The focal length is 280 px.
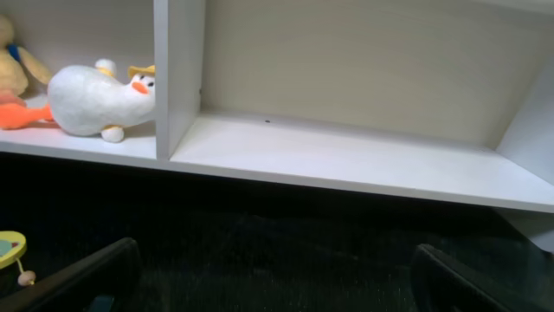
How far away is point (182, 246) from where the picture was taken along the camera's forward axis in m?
0.324

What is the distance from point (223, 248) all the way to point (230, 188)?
0.117 m

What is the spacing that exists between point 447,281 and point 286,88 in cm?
47.4

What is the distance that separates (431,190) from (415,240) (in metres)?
0.084

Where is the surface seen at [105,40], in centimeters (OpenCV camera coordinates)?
(-27.0, -18.8, 44.6)

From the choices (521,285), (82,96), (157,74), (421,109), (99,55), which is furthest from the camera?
(421,109)

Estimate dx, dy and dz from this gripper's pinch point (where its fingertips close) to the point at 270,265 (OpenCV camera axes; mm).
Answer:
(-6, 90, 220)

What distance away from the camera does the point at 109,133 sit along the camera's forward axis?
1.095 ft

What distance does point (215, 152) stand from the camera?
14.09 inches

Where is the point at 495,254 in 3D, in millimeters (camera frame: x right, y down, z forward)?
(308, 134, 394)

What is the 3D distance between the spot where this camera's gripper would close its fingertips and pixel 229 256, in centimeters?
24.3

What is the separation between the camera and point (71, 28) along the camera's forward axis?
0.436 meters

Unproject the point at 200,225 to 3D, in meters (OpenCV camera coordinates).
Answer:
(-0.094, 0.084, 0.356)

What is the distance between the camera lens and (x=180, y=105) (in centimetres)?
34.7

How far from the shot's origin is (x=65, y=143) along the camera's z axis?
0.320 metres

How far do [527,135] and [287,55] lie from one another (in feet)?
1.499

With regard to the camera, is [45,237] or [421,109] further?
[421,109]

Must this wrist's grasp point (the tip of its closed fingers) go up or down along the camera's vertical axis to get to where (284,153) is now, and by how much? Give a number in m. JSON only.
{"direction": "up", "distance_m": 0.037}

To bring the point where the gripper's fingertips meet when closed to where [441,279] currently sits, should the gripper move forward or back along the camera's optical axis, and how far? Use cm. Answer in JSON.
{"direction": "back", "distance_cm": 2.0}

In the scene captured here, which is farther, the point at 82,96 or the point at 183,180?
the point at 183,180

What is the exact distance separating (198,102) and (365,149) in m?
0.290

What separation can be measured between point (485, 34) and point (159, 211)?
1.951 ft

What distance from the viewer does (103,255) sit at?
0.268 ft

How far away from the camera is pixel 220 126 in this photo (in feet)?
1.448

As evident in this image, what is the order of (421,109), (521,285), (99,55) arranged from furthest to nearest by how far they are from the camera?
(421,109)
(99,55)
(521,285)

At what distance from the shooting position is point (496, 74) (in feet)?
1.693

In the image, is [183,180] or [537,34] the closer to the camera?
[183,180]
